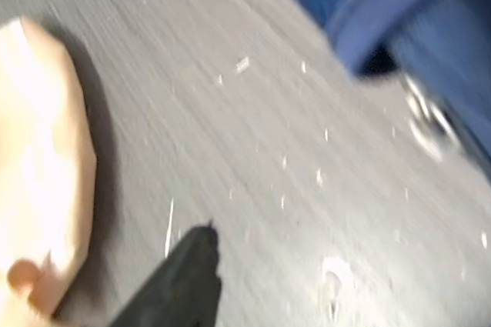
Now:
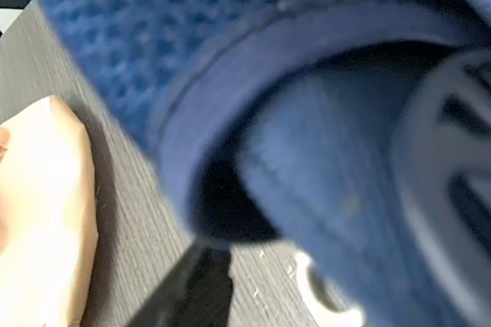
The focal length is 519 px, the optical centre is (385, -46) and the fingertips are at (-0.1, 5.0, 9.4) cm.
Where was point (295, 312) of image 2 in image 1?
[329, 218]
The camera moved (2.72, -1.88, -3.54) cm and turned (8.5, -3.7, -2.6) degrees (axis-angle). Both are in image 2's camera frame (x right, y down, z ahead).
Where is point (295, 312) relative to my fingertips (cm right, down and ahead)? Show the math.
Match in image 1: (329, 218)
Lens distortion: small
Corrected for the turn = (329, 218) rotated by (-8.5, 3.7, 2.6) degrees = (344, 319)
Parallax in x = 344 - 295 = 49 px
Pixels from centre = 344 - 385 = -41 px
Depth = (focal length · move right - pixels from centre · move ahead) / parallax = (519 · 2.72 - (-41) · (-3.54)) / 49 = (1411.68 - 145.14) / 49 = 1266.54 / 49 = 25.8 cm
Right of the camera ≈ -4.4 cm
Down from the camera ≈ 16.7 cm
From the fingertips = (right, down, depth) - fingertips = (-4.4, 16.7, 25.8) - (-0.1, 5.0, 9.4) = (-4.3, 11.7, 16.4) cm
If I closed now, would that point be between the fingertips? no
